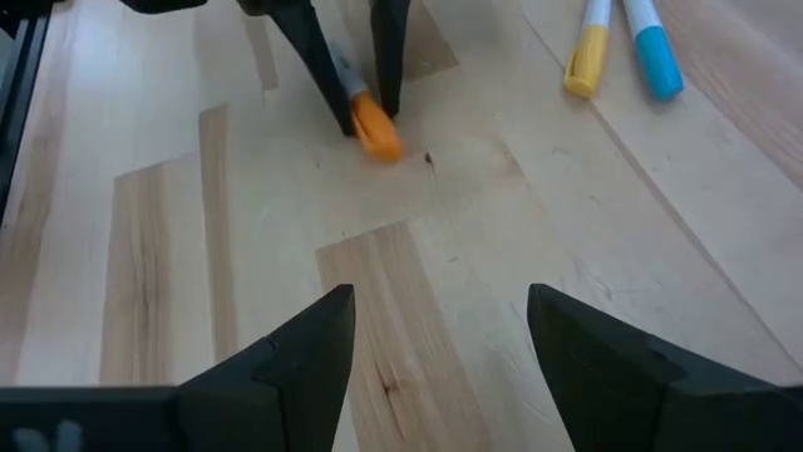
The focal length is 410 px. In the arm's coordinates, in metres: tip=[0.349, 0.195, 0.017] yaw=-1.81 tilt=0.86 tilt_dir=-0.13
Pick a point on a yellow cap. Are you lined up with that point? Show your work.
Yellow cap: pixel (586, 62)
Where the gripper would land, going straight down: (447, 331)
Offset right in the picture ≈ 0.067 m
Offset up in the picture ≈ 0.114 m
Picture right, in the arm's axes = (cos(yaw), sin(yaw)) = (cos(-1.81), sin(-1.81)) = (-0.237, -0.972)
Picture up, in the arm's axes = (-sin(yaw), cos(yaw)) = (0.972, -0.237)
Move = offset right * picture right + offset up * picture up = 0.067 * (-0.237, -0.972) + 0.114 * (0.972, -0.237) = (0.095, -0.092) m
Target = tip + move = (0.349, 0.195) + (0.095, -0.092) = (0.444, 0.103) m
Length of the move = sqrt(0.095^2 + (-0.092)^2) = 0.132 m
Lined up (within 0.02 m)? 0.132 >= 0.02, so no
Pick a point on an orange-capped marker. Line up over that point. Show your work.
Orange-capped marker: pixel (374, 127)
Where the gripper would land, going straight down: (447, 331)
Offset right in the picture ≈ -0.027 m
Offset up in the picture ≈ 0.086 m
Picture right, in the arm's axes = (cos(yaw), sin(yaw)) = (cos(-1.81), sin(-1.81)) = (-0.237, -0.972)
Picture up, in the arm's axes = (-sin(yaw), cos(yaw)) = (0.972, -0.237)
Move = offset right * picture right + offset up * picture up = -0.027 * (-0.237, -0.972) + 0.086 * (0.972, -0.237) = (0.090, 0.006) m
Target = tip + move = (0.349, 0.195) + (0.090, 0.006) = (0.439, 0.201) m
Length of the move = sqrt(0.090^2 + 0.006^2) = 0.090 m
Lined up already (within 0.02 m)? 0.090 >= 0.02, so no
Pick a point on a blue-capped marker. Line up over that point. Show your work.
Blue-capped marker: pixel (654, 49)
Where the gripper would land, going straight down: (447, 331)
Offset right in the picture ≈ 0.096 m
Offset up in the picture ≈ 0.117 m
Picture right, in the arm's axes = (cos(yaw), sin(yaw)) = (cos(-1.81), sin(-1.81)) = (-0.237, -0.972)
Picture up, in the arm's axes = (-sin(yaw), cos(yaw)) = (0.972, -0.237)
Move = offset right * picture right + offset up * picture up = 0.096 * (-0.237, -0.972) + 0.117 * (0.972, -0.237) = (0.091, -0.121) m
Target = tip + move = (0.349, 0.195) + (0.091, -0.121) = (0.440, 0.074) m
Length of the move = sqrt(0.091^2 + (-0.121)^2) = 0.151 m
Lined up already (within 0.02 m)? 0.151 >= 0.02, so no
